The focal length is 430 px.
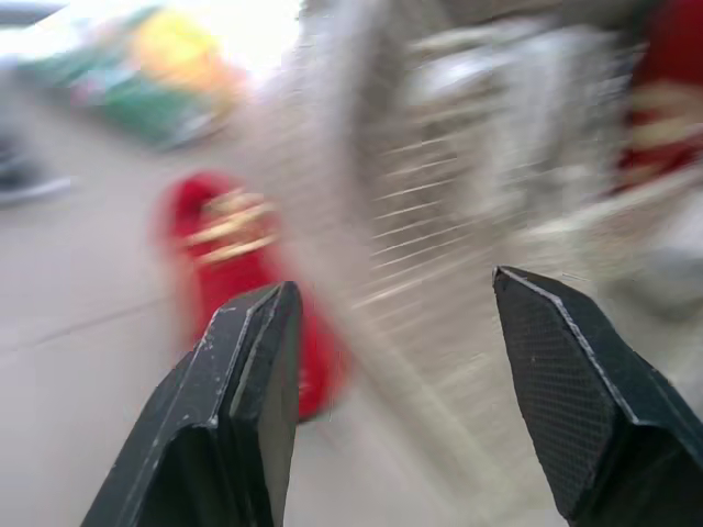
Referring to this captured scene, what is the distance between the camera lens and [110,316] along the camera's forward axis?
232 millimetres

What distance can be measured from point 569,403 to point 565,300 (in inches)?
0.68

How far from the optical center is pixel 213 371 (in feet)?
0.204

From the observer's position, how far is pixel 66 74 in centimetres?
33.2

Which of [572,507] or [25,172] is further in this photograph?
[25,172]

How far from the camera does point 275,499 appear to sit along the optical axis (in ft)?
0.215

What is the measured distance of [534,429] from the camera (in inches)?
3.19

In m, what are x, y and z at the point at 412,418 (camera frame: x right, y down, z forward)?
(0.030, 0.081, 0.225)

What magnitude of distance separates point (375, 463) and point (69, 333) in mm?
168

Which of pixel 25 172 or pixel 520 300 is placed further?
pixel 25 172

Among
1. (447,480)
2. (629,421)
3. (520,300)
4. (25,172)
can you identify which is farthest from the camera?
(25,172)

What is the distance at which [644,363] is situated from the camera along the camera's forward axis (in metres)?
0.063

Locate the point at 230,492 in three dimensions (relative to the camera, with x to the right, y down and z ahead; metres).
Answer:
(-0.017, 0.032, 0.060)

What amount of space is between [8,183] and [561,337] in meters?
0.343

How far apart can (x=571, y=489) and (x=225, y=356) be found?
2.24 inches

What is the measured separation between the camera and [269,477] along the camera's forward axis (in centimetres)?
6.3

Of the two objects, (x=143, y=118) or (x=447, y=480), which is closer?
(x=447, y=480)

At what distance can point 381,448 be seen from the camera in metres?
0.210

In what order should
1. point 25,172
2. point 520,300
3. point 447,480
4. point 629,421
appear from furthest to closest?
point 25,172 > point 447,480 > point 520,300 > point 629,421

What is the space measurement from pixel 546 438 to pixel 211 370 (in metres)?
0.058

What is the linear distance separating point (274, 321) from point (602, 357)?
51 millimetres

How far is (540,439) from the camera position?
0.078m

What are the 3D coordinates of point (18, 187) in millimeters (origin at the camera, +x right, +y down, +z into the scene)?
(-222, -50, 282)
